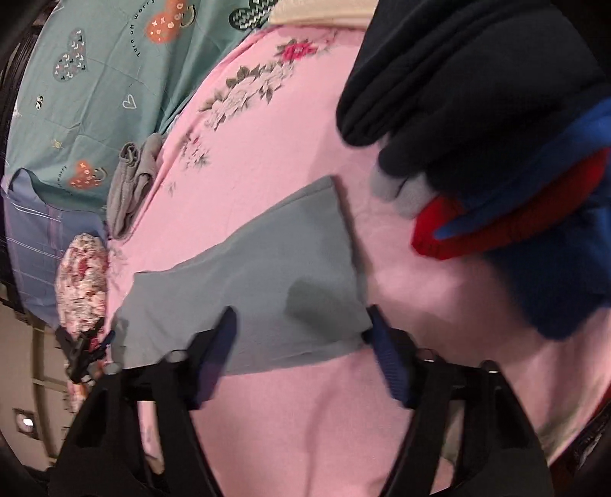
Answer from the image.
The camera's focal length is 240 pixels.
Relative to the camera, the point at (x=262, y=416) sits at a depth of 13.7 cm.
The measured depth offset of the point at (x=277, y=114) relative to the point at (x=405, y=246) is 13.1 cm.
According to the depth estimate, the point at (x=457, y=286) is 10.1 cm from the camera.
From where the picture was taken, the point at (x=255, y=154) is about 25.3 cm away.
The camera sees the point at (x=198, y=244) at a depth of 26.8 cm.
